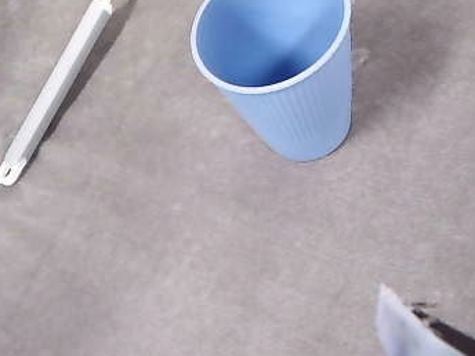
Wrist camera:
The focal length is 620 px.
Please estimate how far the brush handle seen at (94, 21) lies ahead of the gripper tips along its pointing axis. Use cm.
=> 39.2 centimeters.
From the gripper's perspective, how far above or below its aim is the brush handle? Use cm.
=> Up 2.1 centimeters.
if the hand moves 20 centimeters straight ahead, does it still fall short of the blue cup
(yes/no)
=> Yes.
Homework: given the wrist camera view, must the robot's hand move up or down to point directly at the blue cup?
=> Up.
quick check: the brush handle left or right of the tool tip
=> Left.
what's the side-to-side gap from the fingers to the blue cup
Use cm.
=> Right 6.1 centimeters.
